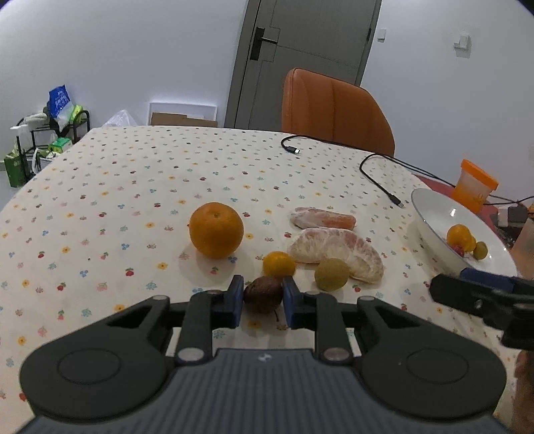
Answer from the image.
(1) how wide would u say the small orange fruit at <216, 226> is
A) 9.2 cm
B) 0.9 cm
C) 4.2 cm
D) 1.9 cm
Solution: C)
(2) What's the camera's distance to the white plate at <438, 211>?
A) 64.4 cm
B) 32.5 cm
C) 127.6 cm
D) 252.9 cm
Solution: B)
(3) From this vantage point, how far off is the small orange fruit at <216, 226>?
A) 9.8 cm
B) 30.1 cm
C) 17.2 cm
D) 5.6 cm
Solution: C)
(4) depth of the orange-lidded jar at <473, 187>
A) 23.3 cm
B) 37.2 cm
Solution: B)
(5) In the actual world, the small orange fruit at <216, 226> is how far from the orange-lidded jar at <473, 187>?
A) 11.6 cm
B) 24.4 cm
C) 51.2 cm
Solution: C)
